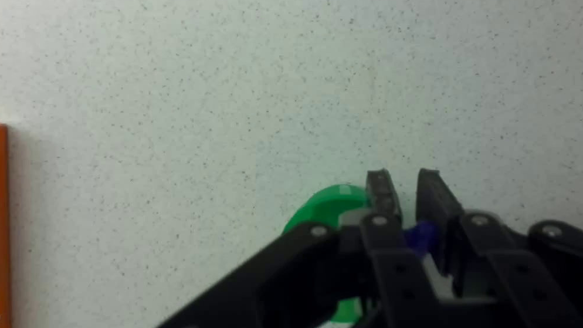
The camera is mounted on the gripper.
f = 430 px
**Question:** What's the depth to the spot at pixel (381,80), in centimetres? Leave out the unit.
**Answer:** 30.4

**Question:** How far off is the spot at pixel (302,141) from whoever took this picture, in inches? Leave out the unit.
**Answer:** 12.6

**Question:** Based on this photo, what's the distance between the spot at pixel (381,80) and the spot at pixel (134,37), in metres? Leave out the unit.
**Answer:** 0.182

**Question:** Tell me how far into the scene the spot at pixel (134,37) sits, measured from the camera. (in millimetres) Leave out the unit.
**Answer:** 319

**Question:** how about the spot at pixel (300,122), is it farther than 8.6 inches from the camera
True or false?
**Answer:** True.

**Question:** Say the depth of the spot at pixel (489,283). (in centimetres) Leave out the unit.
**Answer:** 10.0

